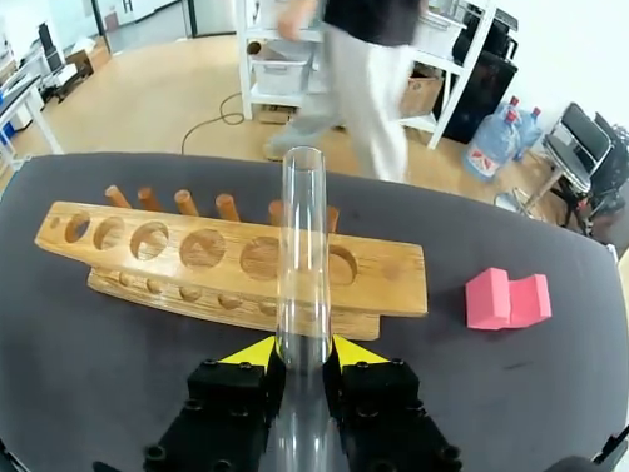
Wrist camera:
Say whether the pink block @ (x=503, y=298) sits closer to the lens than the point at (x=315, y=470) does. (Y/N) N
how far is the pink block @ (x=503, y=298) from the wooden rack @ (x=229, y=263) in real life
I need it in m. 0.198 m
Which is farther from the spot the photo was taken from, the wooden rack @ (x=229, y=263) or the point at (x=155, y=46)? the point at (x=155, y=46)
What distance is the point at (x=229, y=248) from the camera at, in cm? 11.6 cm
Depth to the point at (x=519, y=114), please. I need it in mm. 1252 mm
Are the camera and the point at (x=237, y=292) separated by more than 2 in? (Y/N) Y
